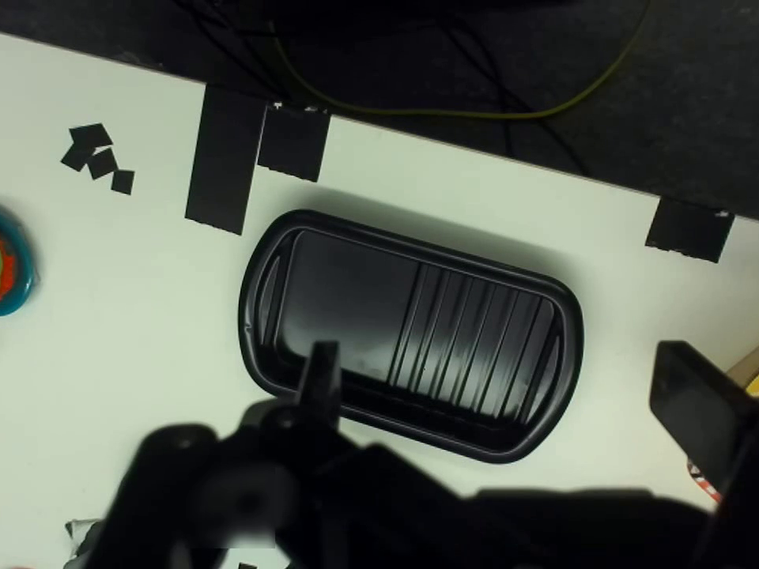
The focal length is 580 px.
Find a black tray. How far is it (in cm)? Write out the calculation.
Pixel: (454, 326)
Edges: (241, 292), (574, 385)
Apparent size = √((574 - 241)² + (385 - 292)²) = 346 px
True size ≈ 25.6 cm
Depth = focal length · true size / apparent size = 580 · 25.6 / 346 = 42.9 cm
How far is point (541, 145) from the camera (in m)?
1.127
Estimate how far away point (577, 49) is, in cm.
107.2
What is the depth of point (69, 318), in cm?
51.5
